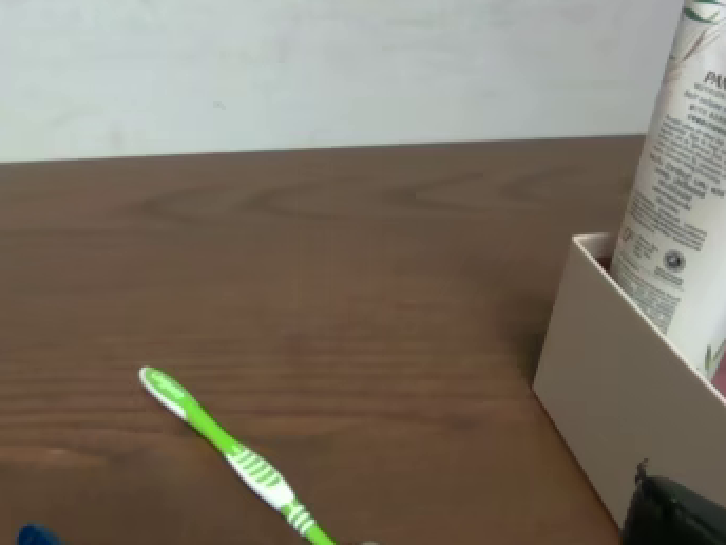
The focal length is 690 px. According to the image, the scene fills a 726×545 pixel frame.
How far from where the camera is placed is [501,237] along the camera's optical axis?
0.499 metres

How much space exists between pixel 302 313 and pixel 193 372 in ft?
0.261

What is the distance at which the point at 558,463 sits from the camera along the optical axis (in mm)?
325

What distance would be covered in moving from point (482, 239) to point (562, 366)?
0.181 metres

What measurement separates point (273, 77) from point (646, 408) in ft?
1.352

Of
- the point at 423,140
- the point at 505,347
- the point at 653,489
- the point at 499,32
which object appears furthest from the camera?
the point at 423,140

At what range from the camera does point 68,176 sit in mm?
542

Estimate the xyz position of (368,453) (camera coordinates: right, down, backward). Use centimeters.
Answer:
(0.2, 8.4, -32.0)

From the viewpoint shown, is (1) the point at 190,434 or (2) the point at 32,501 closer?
(2) the point at 32,501

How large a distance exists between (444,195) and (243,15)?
8.42 inches

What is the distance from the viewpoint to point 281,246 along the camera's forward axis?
0.473m

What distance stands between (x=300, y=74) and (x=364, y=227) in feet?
0.527

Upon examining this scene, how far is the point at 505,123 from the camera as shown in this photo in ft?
2.114

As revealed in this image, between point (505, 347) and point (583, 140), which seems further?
point (583, 140)

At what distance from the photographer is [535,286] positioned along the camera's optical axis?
17.67 inches

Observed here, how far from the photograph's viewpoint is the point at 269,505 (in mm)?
290

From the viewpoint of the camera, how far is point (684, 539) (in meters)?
0.086

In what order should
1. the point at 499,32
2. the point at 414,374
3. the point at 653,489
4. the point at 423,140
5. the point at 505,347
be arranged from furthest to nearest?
the point at 423,140 > the point at 499,32 > the point at 505,347 > the point at 414,374 > the point at 653,489

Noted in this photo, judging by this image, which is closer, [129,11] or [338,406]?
[338,406]

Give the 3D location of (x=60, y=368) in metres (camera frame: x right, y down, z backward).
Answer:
(-0.163, 0.052, -0.352)

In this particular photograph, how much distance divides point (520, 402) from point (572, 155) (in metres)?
0.340

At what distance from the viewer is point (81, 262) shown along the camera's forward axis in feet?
1.439

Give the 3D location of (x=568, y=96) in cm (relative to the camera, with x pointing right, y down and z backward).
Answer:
(18.4, -15.9, -64.4)
